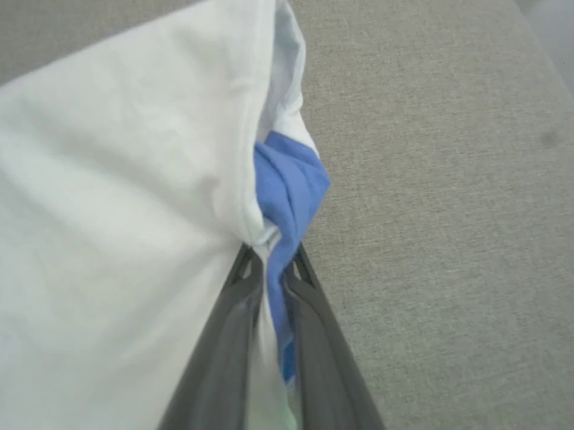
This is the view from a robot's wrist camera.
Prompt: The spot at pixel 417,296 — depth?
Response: around 152 millimeters

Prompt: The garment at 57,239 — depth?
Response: around 141 millimeters

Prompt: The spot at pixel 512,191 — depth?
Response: around 172 millimeters

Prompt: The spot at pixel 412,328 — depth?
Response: around 148 millimeters

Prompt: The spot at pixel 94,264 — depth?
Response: around 141 millimeters

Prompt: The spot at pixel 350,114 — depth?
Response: around 175 millimeters

